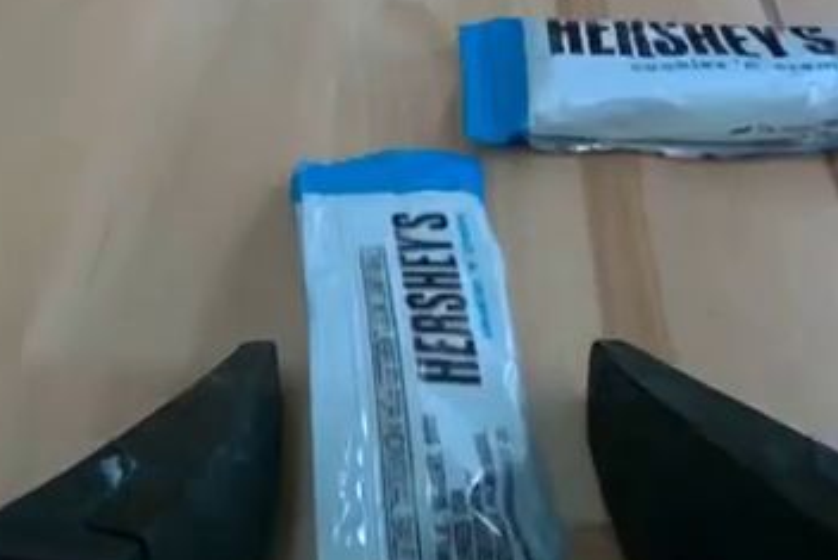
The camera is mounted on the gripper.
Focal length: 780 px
Are my fingertips within 32 millimeters of the bar?
=> Yes.
